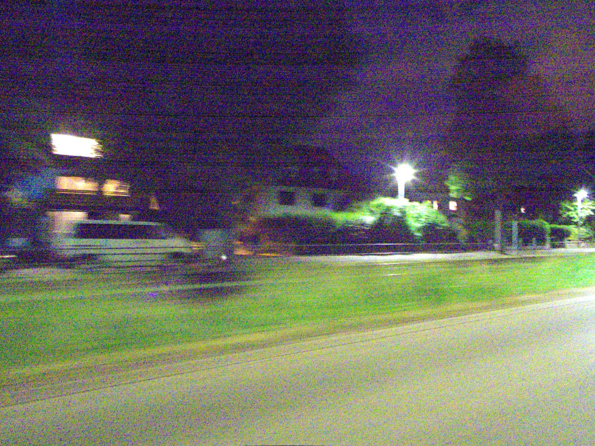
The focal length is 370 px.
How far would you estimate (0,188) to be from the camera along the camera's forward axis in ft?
53.3

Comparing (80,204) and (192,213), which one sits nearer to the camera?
(192,213)

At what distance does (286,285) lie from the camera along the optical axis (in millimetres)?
6296

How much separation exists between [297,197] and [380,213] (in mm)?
10391

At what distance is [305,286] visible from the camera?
598 centimetres

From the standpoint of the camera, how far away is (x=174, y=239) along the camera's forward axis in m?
13.8

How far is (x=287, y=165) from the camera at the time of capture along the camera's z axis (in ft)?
52.9

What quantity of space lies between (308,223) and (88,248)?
14609mm

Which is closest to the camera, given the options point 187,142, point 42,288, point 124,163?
point 42,288

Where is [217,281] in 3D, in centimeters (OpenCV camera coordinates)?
(-223, 155, 1012)

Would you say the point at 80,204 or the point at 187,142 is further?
the point at 80,204

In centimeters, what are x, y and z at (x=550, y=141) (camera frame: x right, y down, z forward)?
(1561, -483, 2307)

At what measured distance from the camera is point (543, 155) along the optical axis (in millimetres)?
26515

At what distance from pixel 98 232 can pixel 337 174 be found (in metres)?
30.3

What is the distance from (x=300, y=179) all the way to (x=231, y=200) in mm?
21796

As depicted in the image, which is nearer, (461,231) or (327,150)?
(461,231)

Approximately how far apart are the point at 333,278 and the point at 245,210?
1570 cm

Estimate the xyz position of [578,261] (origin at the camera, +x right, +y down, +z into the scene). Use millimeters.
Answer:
(7925, 1057, 10564)

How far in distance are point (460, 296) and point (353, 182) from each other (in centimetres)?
3353

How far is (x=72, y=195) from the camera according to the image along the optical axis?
25084 millimetres

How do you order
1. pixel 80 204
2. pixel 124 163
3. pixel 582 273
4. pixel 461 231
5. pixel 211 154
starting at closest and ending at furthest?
pixel 582 273, pixel 211 154, pixel 124 163, pixel 80 204, pixel 461 231

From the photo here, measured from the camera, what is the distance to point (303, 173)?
123 ft

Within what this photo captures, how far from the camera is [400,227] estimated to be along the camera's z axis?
2906cm
